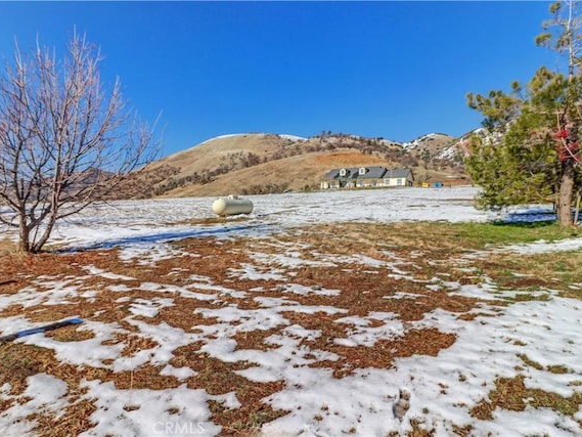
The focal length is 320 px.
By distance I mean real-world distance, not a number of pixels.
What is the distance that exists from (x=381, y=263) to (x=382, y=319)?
3.54m

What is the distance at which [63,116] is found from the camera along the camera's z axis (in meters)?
8.74

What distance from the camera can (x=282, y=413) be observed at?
2874 mm

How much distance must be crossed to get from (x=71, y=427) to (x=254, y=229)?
11933 mm

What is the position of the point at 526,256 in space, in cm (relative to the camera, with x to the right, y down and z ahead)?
(613, 99, 860)

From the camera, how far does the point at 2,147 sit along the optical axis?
8.17 metres

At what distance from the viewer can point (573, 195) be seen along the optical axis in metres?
12.6

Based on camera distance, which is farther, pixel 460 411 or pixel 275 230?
pixel 275 230

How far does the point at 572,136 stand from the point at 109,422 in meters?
14.4

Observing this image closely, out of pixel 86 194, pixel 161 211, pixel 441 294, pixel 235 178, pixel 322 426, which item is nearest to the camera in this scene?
pixel 322 426

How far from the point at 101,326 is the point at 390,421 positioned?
4103 mm

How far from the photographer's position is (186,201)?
44290mm

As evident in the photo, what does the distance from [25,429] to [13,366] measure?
1.34 m

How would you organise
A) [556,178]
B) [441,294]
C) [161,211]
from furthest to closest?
[161,211] → [556,178] → [441,294]

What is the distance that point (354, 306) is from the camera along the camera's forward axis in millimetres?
5398

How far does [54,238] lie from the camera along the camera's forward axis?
41.9ft

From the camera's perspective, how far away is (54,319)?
493 cm

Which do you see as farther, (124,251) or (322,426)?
(124,251)

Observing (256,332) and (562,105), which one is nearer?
(256,332)

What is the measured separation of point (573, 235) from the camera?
35.1 feet

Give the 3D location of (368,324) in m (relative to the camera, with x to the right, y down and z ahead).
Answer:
(1.12, 1.54, 4.69)

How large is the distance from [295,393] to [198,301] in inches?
121

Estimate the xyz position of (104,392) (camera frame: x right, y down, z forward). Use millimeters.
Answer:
(-1883, 1757, 3195)
